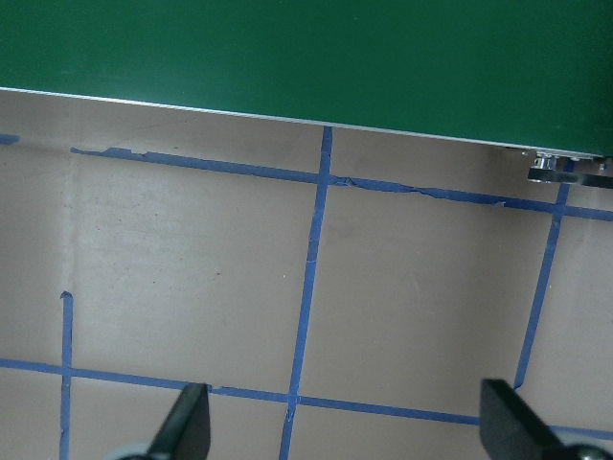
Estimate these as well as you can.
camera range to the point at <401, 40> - 13.6 inches
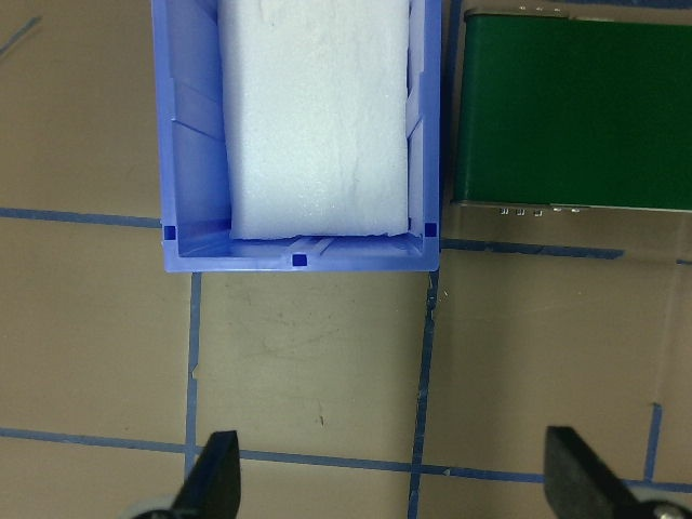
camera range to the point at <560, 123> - 16.1 inches
